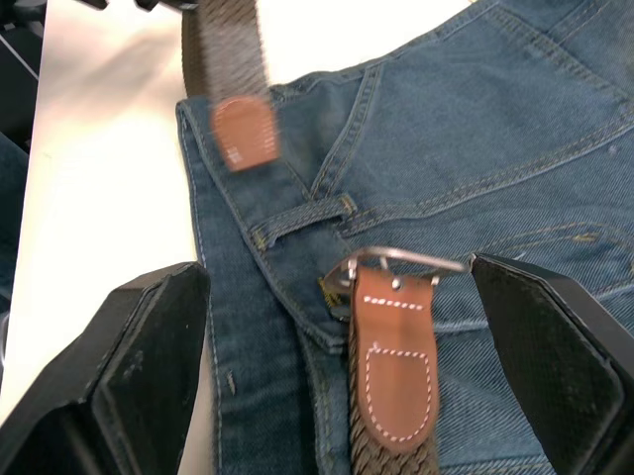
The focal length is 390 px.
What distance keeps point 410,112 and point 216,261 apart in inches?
6.18

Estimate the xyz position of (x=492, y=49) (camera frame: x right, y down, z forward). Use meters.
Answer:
(0.129, -0.135, 0.281)

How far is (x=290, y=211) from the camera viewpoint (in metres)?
0.19

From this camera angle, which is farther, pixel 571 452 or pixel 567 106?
pixel 567 106

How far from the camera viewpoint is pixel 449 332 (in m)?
0.15

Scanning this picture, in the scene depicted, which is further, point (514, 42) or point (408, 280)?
point (514, 42)

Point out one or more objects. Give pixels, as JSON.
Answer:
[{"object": "buckle", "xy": [396, 265]}]

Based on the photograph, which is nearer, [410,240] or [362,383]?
[362,383]

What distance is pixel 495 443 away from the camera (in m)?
0.13

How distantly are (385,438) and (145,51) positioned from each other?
0.36 meters

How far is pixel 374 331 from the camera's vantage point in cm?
12.4

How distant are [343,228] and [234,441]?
0.10m

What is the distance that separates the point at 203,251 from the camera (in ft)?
0.64

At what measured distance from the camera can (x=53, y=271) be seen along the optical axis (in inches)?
8.37

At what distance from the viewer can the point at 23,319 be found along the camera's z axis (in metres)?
0.19

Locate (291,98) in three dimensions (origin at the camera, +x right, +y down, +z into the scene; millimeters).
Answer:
(-17, -92, 263)

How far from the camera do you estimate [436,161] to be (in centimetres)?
22.5

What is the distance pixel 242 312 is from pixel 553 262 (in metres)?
0.14
